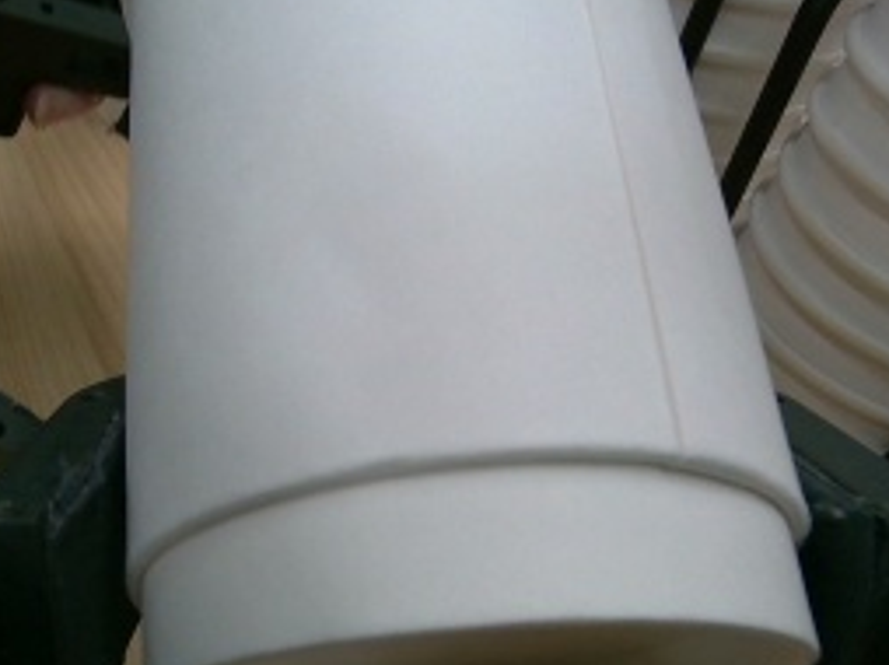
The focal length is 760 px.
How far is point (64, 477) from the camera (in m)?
0.072
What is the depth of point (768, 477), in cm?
6.4
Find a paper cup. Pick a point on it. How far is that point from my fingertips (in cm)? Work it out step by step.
Where the fingertips would meet: pixel (415, 421), depth ~ 11.2 cm
Paper cup: pixel (467, 509), depth ~ 5.6 cm
Ahead = object depth - fingertip depth = 5.6 - 11.2 = -5.6 cm
Right of the fingertips ~ -0.1 cm
Down from the fingertips ~ 0.3 cm
Distance = sqrt(ahead**2 + right**2 + down**2) = sqrt((-5.6)**2 + (-0.1)**2 + 0.3**2) = 5.6 cm
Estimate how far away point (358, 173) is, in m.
0.065
